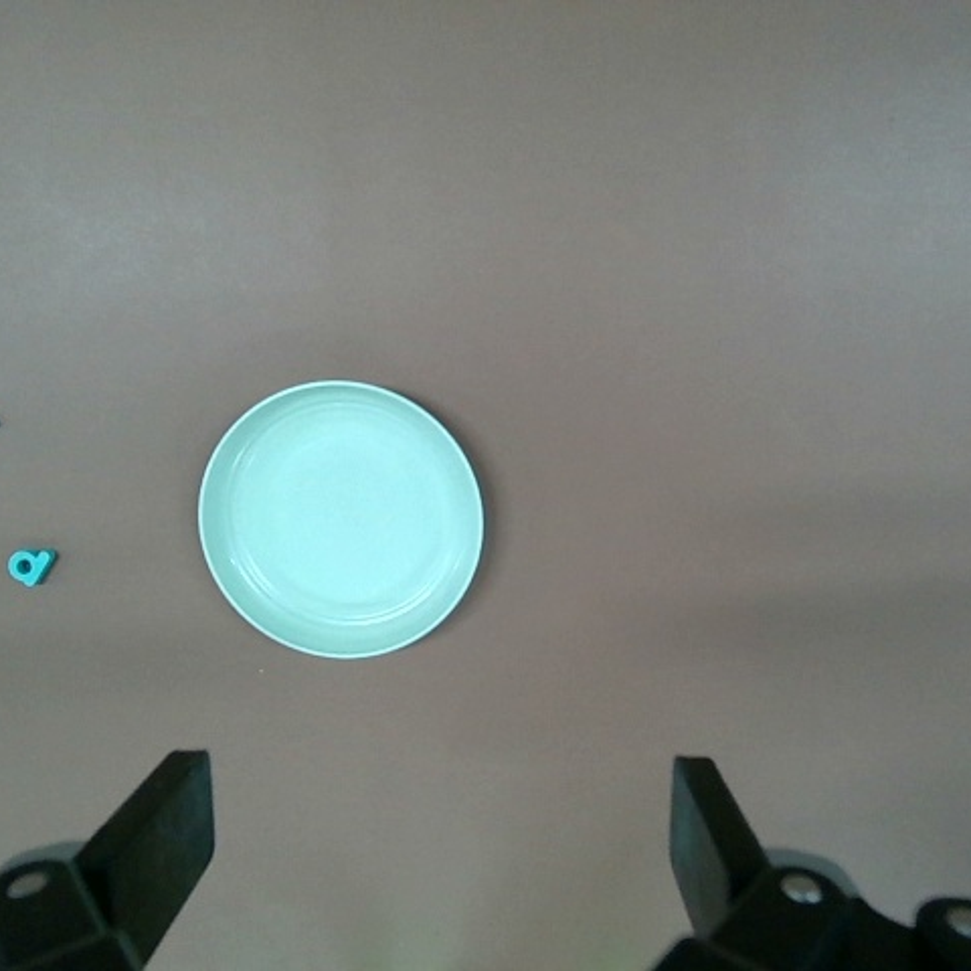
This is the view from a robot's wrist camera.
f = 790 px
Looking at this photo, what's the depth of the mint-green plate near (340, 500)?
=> About 56.3cm.
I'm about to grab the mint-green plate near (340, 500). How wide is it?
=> About 19.8cm, judging by the image.
